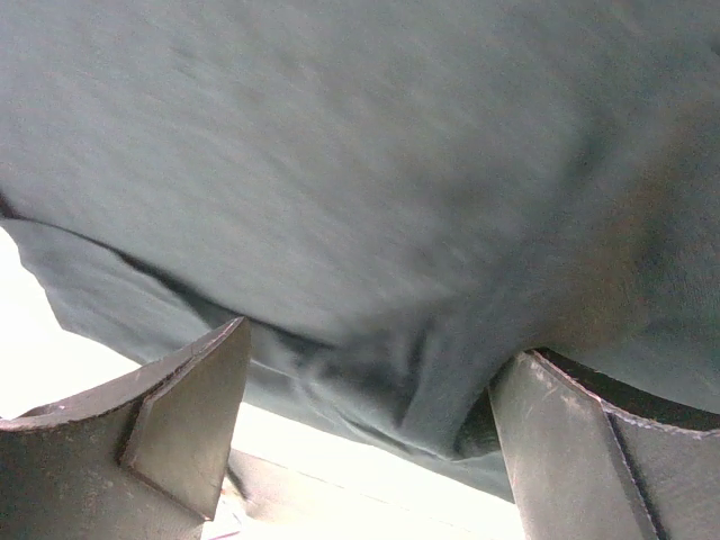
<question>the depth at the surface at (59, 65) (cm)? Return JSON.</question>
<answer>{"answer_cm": 23.8}</answer>
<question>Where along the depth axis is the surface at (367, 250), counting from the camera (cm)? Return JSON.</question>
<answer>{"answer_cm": 18.8}</answer>
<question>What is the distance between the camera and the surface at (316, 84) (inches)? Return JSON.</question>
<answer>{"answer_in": 6.2}</answer>
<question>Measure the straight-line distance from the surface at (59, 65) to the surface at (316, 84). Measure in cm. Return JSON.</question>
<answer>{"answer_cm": 17.6}</answer>
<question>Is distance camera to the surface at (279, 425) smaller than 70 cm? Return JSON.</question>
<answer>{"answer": true}</answer>
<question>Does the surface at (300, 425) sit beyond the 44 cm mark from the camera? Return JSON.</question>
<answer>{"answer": false}</answer>
